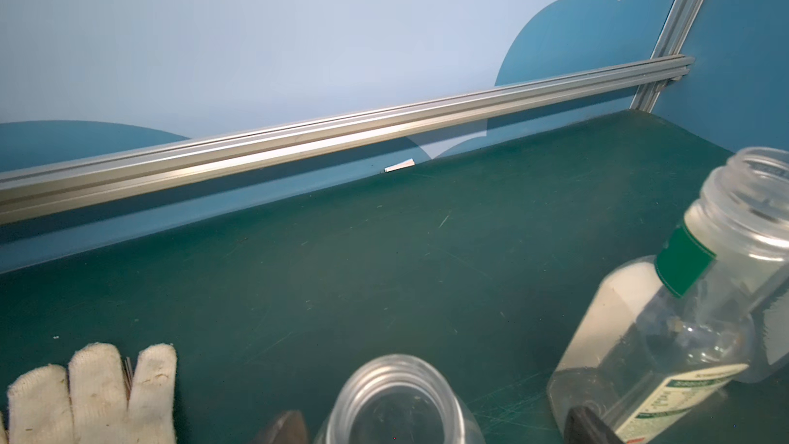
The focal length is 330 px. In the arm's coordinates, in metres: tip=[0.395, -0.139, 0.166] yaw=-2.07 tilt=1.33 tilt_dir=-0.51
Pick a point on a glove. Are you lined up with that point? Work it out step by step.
Glove: at (87, 440)
Where the gripper would land if lowered straight down: (436, 416)
Offset right in the picture: about -0.216 m
Offset up in the picture: about 0.035 m (measured parallel to the ground, though from here the point appears below the landing spot)
Picture right, in the arm's axes = (cos(yaw), sin(yaw)) = (cos(-2.07), sin(-2.07)) = (-0.479, -0.878)
Picture up, in the arm's axes = (-sin(yaw), cos(yaw)) = (0.878, -0.479)
Move = offset right * picture right + offset up * picture up = -0.216 * (-0.479, -0.878) + 0.035 * (0.878, -0.479) = (0.134, 0.173) m
Goal = tip + move = (0.395, -0.139) + (0.134, 0.173) = (0.529, 0.034) m
Length of the move = sqrt(0.134^2 + 0.173^2) = 0.219 m
Lined up (within 0.02 m)? 0.219 >= 0.02, so no
